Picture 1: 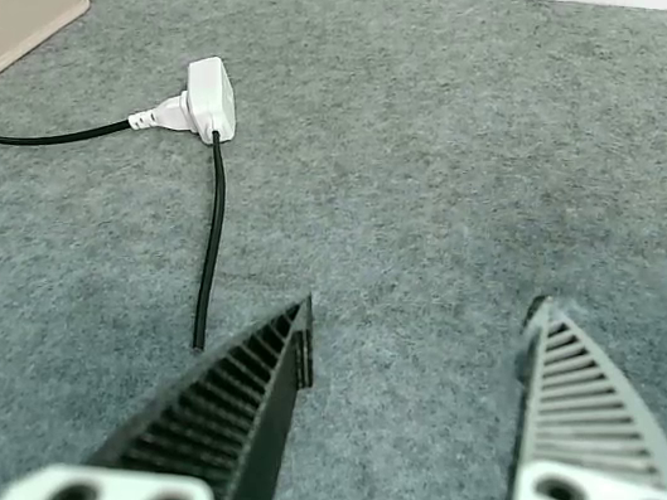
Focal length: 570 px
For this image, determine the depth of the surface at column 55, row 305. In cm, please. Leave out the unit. 26.2
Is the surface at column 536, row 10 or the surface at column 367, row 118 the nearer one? surface at column 367, row 118
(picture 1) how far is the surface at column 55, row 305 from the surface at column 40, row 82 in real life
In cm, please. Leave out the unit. 18.8
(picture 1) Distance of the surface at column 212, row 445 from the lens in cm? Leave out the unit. 8.9
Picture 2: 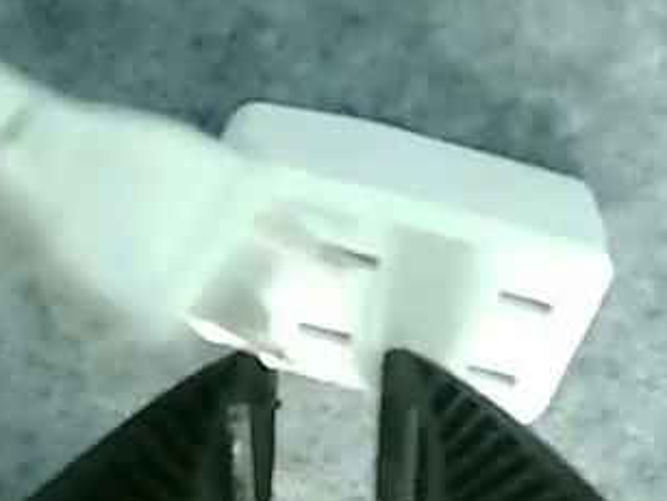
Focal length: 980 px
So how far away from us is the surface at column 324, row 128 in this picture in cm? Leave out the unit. 11.1
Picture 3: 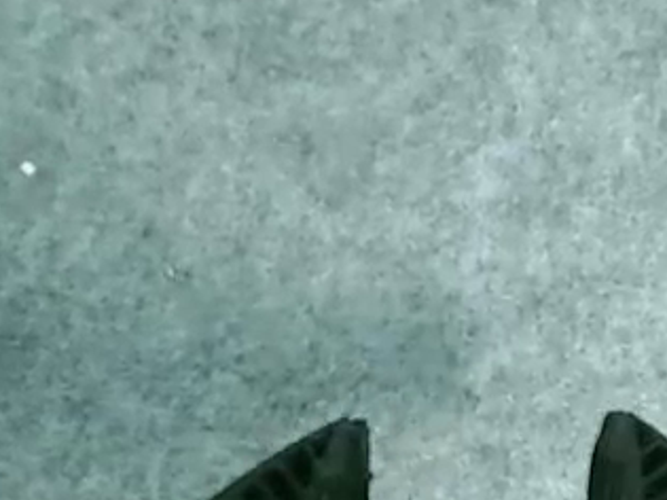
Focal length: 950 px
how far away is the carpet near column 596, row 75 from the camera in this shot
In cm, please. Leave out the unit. 13.8
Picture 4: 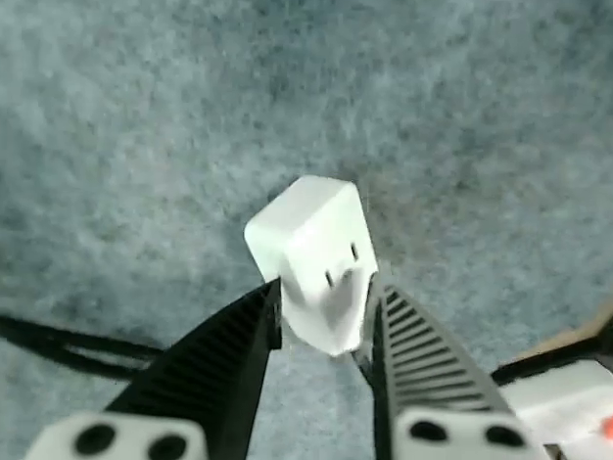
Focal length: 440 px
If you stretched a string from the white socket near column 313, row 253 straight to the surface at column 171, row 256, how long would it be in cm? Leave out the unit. 4.9
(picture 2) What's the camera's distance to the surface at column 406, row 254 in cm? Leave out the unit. 11.2
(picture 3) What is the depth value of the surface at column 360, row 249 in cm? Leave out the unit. 14.2
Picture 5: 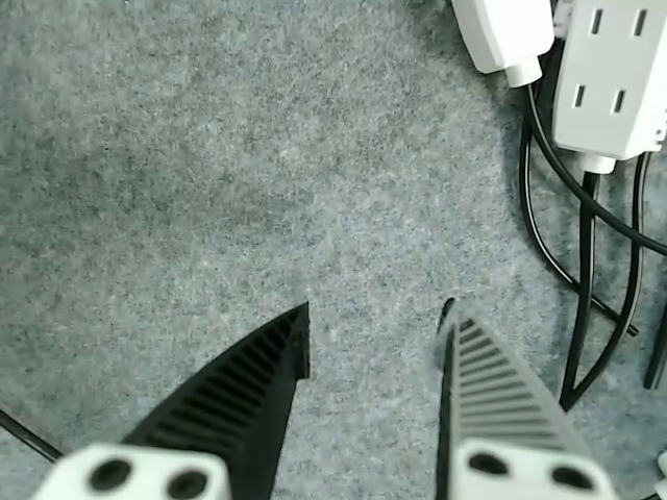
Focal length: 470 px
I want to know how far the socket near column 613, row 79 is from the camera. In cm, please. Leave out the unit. 13.8
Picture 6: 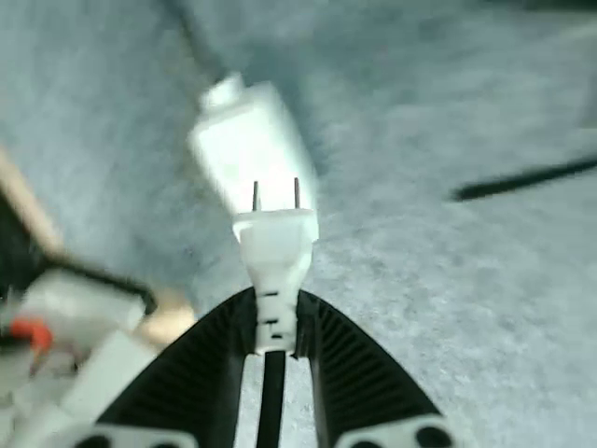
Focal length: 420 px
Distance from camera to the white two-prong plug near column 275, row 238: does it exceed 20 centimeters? No.
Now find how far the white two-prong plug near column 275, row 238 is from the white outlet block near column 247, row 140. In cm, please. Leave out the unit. 5.2
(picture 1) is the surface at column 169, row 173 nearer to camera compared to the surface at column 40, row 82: Yes.
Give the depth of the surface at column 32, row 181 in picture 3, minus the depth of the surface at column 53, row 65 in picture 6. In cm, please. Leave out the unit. -2.6
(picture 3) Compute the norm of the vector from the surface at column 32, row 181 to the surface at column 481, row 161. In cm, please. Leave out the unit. 6.4
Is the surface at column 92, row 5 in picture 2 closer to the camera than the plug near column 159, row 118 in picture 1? Yes.
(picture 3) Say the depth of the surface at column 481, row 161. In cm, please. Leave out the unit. 14.0
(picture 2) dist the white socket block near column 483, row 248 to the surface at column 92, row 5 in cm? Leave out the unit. 5.1
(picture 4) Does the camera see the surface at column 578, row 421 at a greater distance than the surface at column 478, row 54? Yes.
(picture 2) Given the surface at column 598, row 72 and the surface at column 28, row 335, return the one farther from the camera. surface at column 28, row 335
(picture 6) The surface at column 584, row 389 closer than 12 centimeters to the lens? No.
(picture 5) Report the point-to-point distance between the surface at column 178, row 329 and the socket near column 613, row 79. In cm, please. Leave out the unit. 18.2
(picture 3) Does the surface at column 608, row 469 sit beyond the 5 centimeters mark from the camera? Yes.
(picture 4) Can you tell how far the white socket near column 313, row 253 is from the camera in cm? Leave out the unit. 11.8
